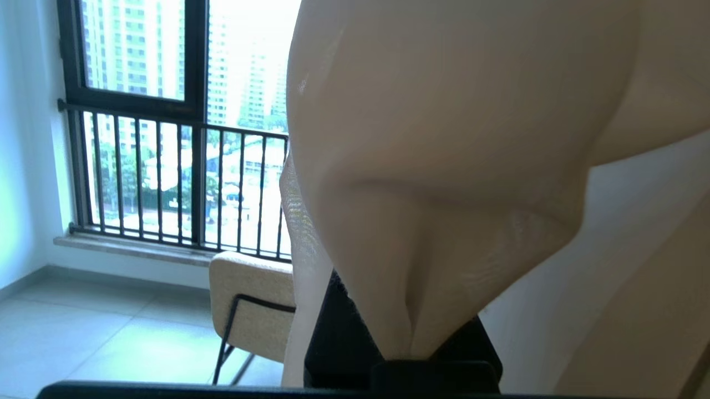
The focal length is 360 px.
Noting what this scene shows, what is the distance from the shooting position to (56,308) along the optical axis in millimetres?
1961

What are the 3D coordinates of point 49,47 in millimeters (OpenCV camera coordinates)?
(-1601, -801, 1855)

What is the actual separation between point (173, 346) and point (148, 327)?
219 millimetres

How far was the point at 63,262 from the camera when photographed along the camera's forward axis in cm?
219.0

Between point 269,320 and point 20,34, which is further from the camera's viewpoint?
point 20,34

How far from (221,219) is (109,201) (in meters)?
0.701

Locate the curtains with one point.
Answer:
(444, 165)

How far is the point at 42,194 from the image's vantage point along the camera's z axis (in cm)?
203.5

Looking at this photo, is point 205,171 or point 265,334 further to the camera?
point 205,171

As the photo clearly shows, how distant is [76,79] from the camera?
195.0 cm

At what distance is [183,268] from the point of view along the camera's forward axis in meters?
2.192

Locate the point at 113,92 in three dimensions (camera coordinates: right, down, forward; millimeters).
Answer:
(-1338, -599, 1964)

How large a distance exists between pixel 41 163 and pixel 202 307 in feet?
3.942

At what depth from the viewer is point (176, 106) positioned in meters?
1.970

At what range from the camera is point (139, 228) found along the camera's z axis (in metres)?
2.212

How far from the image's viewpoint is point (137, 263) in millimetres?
2187

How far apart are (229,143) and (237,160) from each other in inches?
3.96
